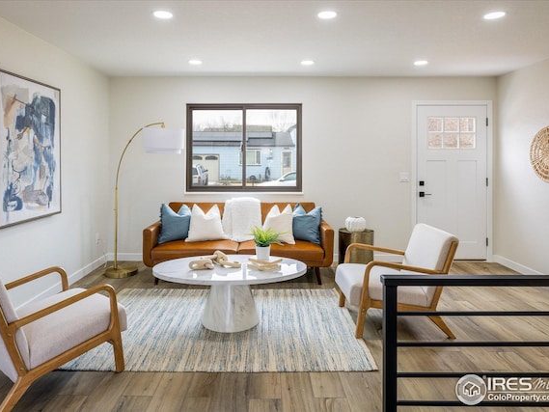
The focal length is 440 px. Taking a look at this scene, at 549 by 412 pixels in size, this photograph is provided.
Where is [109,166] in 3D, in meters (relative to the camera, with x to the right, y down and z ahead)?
(-2.14, -0.51, 5.66)

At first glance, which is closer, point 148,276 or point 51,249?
point 51,249

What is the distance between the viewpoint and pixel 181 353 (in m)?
2.89

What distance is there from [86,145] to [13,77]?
1.61 m

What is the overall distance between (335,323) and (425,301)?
2.34 ft

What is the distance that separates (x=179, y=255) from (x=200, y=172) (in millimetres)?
1571

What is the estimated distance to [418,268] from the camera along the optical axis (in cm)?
307

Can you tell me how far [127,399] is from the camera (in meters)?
2.31

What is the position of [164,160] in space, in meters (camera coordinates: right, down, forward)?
(-1.42, -0.59, 5.68)

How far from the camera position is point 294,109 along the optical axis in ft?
18.8

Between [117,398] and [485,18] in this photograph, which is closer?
[117,398]

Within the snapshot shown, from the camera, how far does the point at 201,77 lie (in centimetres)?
560

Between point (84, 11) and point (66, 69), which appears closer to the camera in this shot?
point (84, 11)

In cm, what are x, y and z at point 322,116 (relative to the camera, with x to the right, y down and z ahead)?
(62, -115, 567)

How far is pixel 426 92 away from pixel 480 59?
3.22 feet

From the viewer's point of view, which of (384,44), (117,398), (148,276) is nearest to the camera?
(117,398)

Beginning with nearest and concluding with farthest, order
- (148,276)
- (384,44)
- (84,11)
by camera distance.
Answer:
(84,11), (384,44), (148,276)

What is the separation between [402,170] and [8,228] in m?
4.45

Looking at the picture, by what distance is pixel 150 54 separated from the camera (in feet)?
14.8

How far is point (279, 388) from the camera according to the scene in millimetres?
2450

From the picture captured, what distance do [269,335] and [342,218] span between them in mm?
2797

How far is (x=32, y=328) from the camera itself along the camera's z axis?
230 centimetres

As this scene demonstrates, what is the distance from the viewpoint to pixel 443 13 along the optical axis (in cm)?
337
